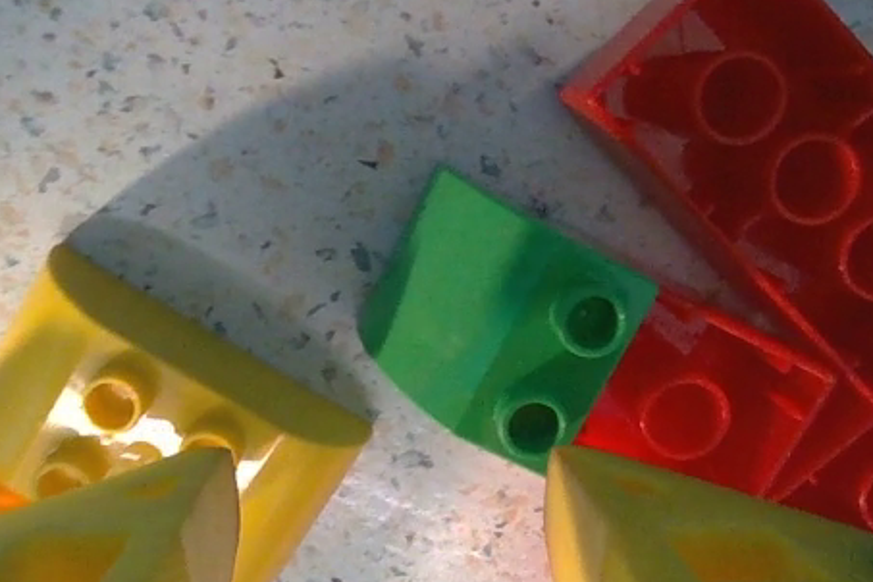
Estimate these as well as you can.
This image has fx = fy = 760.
How wide should I open the fingers to get around the green lego located at (x=500, y=322)? I need it in centimetres. Roughly is fine.
=> I'd say 4 centimeters.
